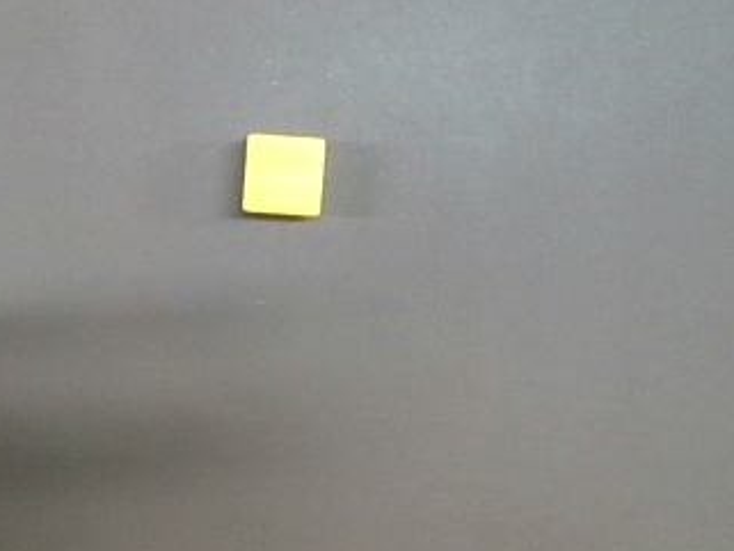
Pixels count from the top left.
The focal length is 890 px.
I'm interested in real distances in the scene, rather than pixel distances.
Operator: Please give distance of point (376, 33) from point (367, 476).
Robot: approximately 310 mm
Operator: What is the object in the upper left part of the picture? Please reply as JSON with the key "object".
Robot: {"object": "yellow block"}
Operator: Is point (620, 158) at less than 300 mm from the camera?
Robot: no
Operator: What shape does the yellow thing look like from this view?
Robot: A square with slightly rounded corners
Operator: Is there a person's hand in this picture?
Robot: No, there is no hand in view.
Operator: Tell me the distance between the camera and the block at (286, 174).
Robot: approximately 565 mm
